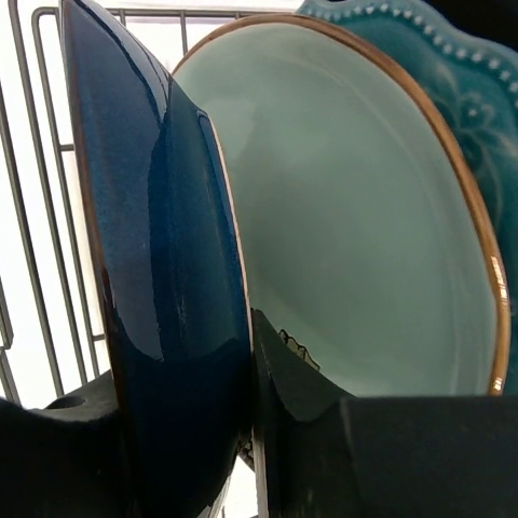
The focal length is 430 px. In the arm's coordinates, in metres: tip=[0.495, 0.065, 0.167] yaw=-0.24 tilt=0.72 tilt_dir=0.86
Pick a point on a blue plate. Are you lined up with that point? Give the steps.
Blue plate: pixel (484, 86)
Spot straight below the gripper: (152, 247)
Offset right in the image ≈ 0.062 m
Offset up in the image ≈ 0.072 m
Image right, in the arm's axes = (cos(yaw), sin(yaw)) = (cos(-0.24), sin(-0.24)) = (0.971, -0.238)
Image up, in the arm's axes = (-sin(yaw), cos(yaw)) = (0.238, 0.971)
Move = offset right · image right + offset up · image up = 0.062 · (0.971, -0.238) + 0.072 · (0.238, 0.971) = (0.077, 0.055) m
Goal = tip + move = (0.495, 0.065) + (0.077, 0.055) = (0.572, 0.120) m
Length of the move = √(0.077² + 0.055²) = 0.095 m
Lined up (within 0.02 m)? 0.095 ≥ 0.02, so no
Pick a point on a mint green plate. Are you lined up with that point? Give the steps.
Mint green plate: pixel (373, 261)
Spot straight below the gripper: (152, 247)
Offset right in the image ≈ 0.042 m
Offset up in the image ≈ 0.022 m, ignoring height (the point only appears below the landing spot because of the viewpoint)
Image right, in the arm's axes = (cos(yaw), sin(yaw)) = (cos(-0.24), sin(-0.24)) = (0.971, -0.238)
Image up, in the arm's axes = (-sin(yaw), cos(yaw)) = (0.238, 0.971)
Move = offset right · image right + offset up · image up = 0.042 · (0.971, -0.238) + 0.022 · (0.238, 0.971) = (0.046, 0.011) m
Goal = tip + move = (0.495, 0.065) + (0.046, 0.011) = (0.541, 0.076) m
Length of the move = √(0.046² + 0.011²) = 0.047 m
Lined up (within 0.02 m)? 0.047 ≥ 0.02, so no
